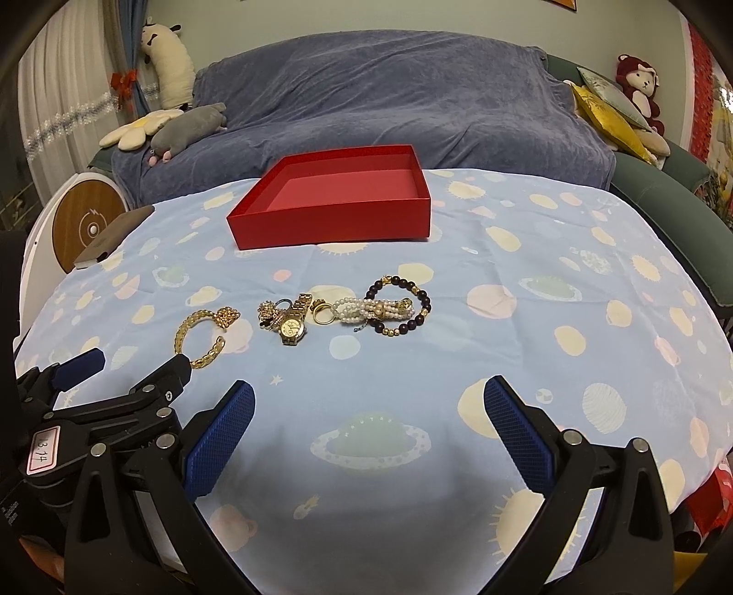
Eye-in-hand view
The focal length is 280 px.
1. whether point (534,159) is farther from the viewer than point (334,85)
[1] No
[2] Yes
[1]
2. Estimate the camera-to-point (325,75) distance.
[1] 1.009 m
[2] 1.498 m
[1]
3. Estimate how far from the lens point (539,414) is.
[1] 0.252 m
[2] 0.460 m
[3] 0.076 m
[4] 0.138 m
[3]
